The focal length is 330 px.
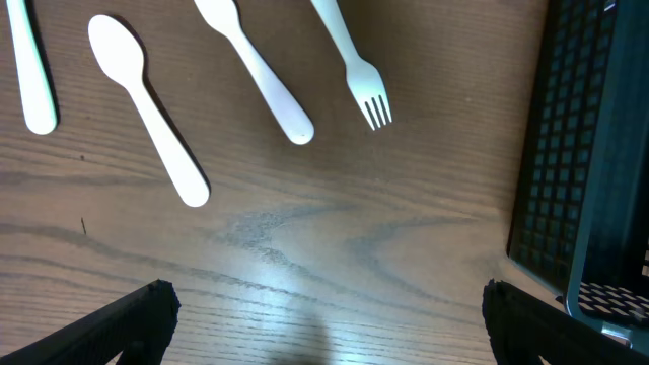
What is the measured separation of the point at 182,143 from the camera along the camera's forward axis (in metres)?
0.263

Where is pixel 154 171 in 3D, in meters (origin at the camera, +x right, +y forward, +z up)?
(-0.138, 0.262, 0.009)

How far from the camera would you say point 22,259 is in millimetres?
259

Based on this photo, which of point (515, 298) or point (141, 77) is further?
point (141, 77)

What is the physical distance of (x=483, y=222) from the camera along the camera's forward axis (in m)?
0.277

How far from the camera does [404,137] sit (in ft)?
0.890

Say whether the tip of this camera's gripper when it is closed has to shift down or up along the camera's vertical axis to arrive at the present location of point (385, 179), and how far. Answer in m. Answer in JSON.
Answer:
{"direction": "up", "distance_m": 0.036}

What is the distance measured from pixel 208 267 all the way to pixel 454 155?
22.2 cm

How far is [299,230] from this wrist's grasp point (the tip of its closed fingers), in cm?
17.6

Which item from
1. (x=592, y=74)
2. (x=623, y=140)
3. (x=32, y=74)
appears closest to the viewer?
(x=592, y=74)

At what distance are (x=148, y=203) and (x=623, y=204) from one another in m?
0.395

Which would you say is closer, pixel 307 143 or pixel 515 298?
pixel 515 298

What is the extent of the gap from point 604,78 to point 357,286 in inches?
8.63

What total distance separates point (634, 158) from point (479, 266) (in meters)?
0.160

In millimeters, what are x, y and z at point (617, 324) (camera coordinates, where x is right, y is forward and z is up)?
(171, 193, -84)

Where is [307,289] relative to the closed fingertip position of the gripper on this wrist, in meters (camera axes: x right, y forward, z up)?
(-0.015, 0.176, -0.054)

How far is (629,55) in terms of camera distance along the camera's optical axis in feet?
0.896

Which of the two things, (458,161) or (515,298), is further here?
(458,161)

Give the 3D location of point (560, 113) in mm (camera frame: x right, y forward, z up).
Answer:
(167, 234, 50)

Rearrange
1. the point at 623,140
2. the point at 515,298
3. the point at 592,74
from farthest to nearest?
the point at 623,140 → the point at 592,74 → the point at 515,298

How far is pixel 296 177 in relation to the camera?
0.879 ft

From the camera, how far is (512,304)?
8.1 cm

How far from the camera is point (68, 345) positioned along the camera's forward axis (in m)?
0.061

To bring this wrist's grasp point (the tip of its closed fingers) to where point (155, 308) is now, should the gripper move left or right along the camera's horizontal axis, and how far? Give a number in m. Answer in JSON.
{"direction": "left", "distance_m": 0.046}

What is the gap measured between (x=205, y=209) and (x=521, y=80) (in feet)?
0.929

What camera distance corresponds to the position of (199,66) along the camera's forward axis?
261 mm

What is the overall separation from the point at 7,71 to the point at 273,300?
0.902ft
